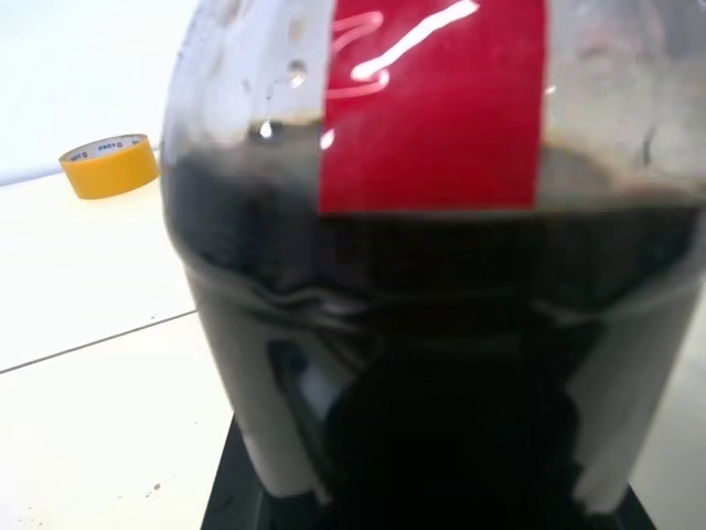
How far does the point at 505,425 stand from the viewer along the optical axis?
84 mm

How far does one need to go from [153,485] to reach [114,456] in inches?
1.02

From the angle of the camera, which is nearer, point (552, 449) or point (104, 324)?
point (552, 449)

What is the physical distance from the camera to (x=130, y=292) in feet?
0.90

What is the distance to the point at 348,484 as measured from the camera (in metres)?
0.08

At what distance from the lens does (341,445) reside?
86 mm

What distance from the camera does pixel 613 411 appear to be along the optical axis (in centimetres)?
9.3

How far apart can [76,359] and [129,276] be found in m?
0.08

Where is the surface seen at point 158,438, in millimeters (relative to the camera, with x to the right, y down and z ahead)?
(-82, 71, 179)

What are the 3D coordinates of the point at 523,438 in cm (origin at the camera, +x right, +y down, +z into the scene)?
(3.3, 3.3, 8.5)

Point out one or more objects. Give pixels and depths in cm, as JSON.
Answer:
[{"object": "yellow tape roll", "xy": [110, 165], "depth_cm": 40.9}, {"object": "bottle", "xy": [431, 277], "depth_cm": 10.1}]

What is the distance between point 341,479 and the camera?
83 mm

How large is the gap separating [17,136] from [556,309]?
61.0 cm

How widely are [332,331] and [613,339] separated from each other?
0.07m

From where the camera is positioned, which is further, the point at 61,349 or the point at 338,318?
the point at 61,349

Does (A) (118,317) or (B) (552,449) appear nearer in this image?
(B) (552,449)

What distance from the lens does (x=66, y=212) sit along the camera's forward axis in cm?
41.0

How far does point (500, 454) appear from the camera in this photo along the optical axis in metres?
0.08
